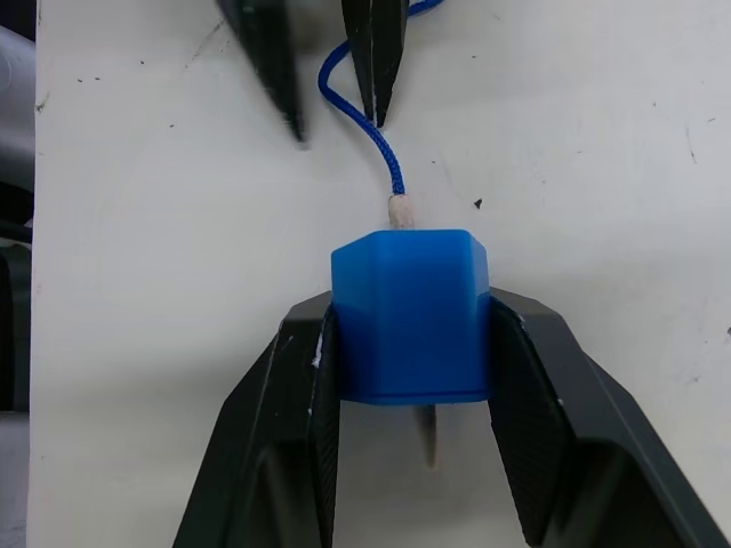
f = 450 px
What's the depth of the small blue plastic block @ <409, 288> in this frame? 78 mm
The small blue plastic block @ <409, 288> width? 28 mm
